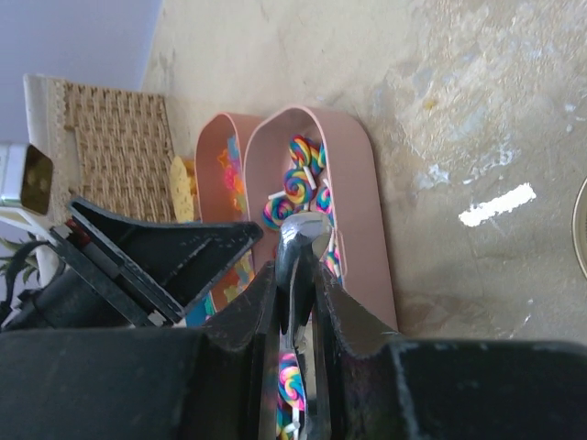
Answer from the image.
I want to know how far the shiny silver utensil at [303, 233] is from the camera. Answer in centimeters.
It's roughly 10.8 cm from the lens.
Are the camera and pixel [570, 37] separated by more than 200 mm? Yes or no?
No.
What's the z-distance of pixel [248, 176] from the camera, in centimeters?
About 27.7 cm.
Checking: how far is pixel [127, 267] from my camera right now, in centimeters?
About 21.8 cm.
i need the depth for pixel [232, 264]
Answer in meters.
Around 0.249 m.
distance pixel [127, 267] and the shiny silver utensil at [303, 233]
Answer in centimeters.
Close to 15.4 cm.
